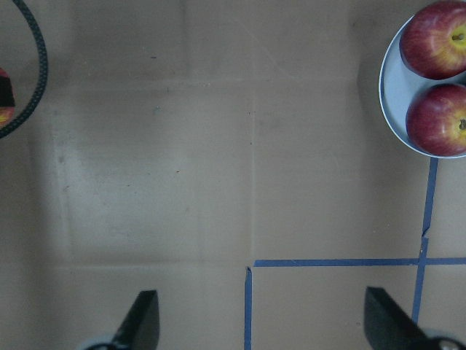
To bring the apple at x=435, y=116 within the gripper's grasp, should the gripper travel toward the camera image's left side?

no

Say the plate at x=400, y=84 is blown rightward. Does it drift toward the edge or the middle of the image?

the edge

If the camera were level and pointing due south, would the plate at x=400, y=84 be toward the west or east?

west

